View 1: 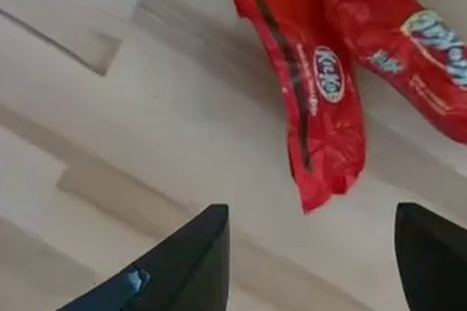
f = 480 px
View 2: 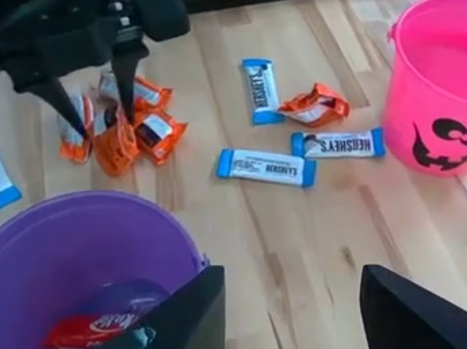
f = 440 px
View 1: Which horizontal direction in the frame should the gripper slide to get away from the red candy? left
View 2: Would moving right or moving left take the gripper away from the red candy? right
